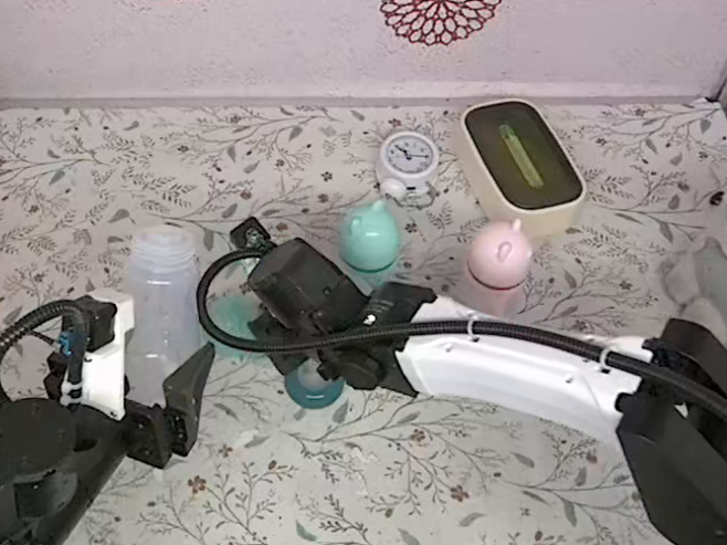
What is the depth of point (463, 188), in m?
1.14
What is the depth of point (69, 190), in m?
1.14
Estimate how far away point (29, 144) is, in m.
1.20
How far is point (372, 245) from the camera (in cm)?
88.3
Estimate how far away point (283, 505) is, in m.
0.87
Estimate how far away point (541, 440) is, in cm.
91.4
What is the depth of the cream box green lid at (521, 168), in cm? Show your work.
True span ≈ 15.2 cm
Endpoints: (462, 168), (580, 168)
Apparent span = 580 - 462 = 118 px
Focal length ≈ 820 px
Depth = focal length · true span / apparent span = 820 · 15.2 / 118 = 105.6 cm
